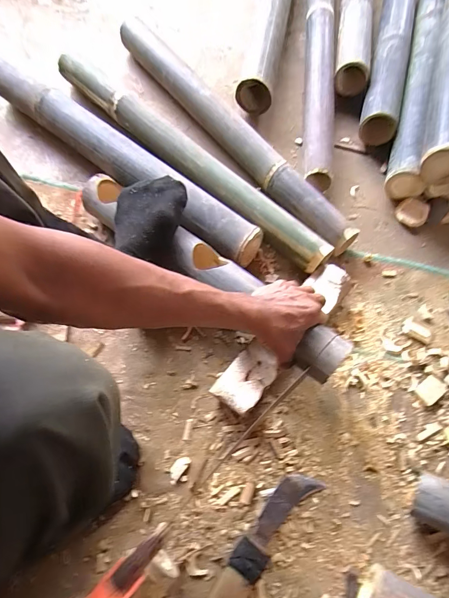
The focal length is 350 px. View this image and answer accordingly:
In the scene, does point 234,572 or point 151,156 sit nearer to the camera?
point 234,572

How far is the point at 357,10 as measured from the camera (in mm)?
816

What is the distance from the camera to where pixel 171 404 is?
569 mm

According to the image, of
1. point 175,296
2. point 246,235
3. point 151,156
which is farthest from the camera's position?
point 151,156

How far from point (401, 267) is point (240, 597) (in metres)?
0.614

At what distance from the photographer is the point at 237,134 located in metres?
0.714

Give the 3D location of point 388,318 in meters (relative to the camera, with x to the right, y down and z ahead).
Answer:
(0.303, 0.040, 0.614)

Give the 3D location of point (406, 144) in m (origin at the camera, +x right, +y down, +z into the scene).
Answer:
(0.350, -0.284, 0.690)

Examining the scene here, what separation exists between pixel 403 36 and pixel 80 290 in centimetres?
86.0

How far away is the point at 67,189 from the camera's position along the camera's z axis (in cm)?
73.7

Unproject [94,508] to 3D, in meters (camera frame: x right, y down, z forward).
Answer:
(-0.096, 0.157, 0.242)

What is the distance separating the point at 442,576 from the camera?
1.426 ft

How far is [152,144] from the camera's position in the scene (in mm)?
748

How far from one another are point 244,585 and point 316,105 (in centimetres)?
84.9

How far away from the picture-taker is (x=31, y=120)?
78.2 centimetres

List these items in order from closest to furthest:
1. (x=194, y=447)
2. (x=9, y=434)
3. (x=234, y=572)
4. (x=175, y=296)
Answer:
(x=9, y=434), (x=175, y=296), (x=234, y=572), (x=194, y=447)

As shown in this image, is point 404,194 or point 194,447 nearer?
point 194,447

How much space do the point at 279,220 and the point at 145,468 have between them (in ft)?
1.574

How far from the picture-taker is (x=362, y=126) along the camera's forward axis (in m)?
0.745

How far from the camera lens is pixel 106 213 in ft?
2.159

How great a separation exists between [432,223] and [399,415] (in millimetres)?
388

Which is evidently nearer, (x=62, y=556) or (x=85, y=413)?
(x=85, y=413)

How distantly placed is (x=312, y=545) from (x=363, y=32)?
973mm
